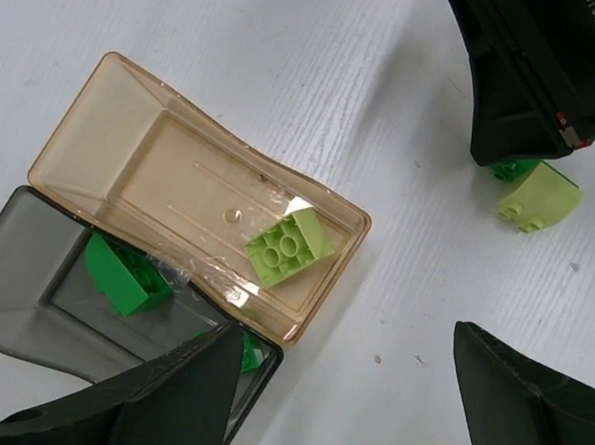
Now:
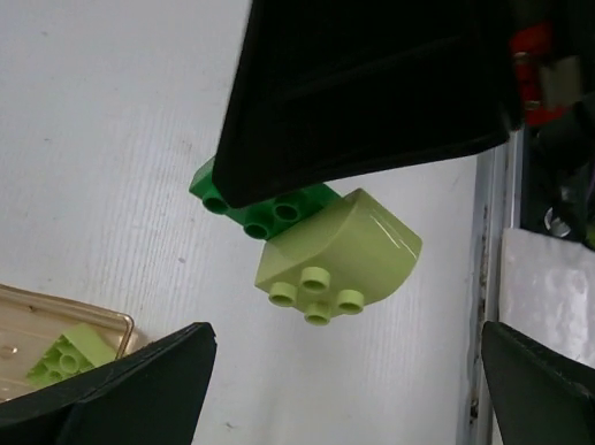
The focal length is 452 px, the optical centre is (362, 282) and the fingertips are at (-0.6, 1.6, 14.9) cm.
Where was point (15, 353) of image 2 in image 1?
[238, 218]
